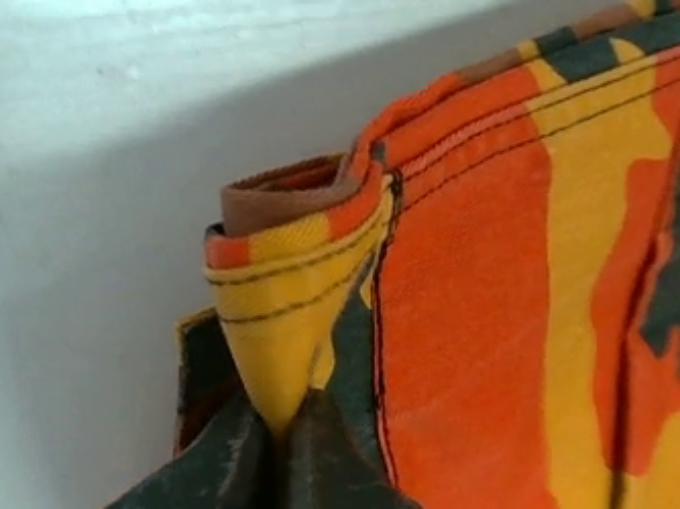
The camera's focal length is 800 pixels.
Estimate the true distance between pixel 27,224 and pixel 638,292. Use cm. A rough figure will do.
17 cm
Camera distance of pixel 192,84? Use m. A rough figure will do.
0.19 m
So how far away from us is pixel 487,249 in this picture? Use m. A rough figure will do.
0.20 m
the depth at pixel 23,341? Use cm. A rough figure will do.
19 cm
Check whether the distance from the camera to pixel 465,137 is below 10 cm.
No
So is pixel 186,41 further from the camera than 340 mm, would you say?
No
